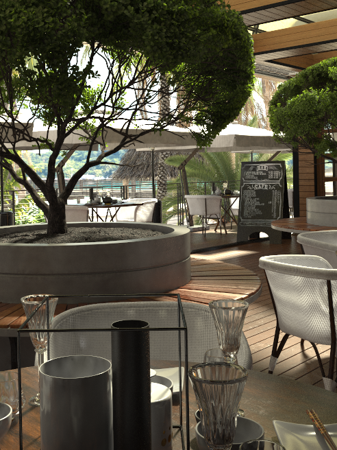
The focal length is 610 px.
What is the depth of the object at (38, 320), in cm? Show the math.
Opposite edges: (38, 294), (38, 405)
True span ≈ 24.5 cm
Span in the image = 405 - 294 = 111 px
Distance from the camera = focal length * true span / span in the image = 610 * 24.5 / 111 = 134.6 cm
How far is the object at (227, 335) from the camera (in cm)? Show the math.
Opposite edges: (239, 300), (227, 362)
True span ≈ 13.0 cm
Span in the image = sqrt((239 - 227)^2 + (362 - 300)^2) = 63 px
Distance from the camera = focal length * true span / span in the image = 610 * 13.0 / 63 = 125.9 cm
